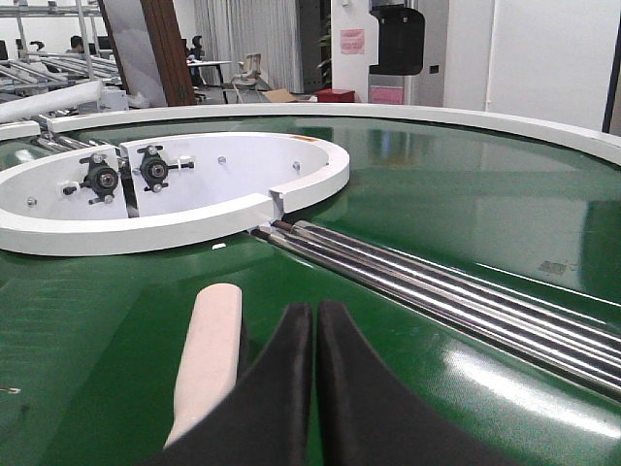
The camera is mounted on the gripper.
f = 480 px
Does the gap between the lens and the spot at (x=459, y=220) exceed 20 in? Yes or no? Yes.
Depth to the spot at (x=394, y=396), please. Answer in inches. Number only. 2.9
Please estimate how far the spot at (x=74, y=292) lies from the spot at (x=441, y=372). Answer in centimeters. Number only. 38.3
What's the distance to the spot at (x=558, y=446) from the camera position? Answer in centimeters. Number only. 30.1
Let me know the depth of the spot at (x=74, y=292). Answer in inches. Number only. 20.1
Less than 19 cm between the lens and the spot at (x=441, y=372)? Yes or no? No.
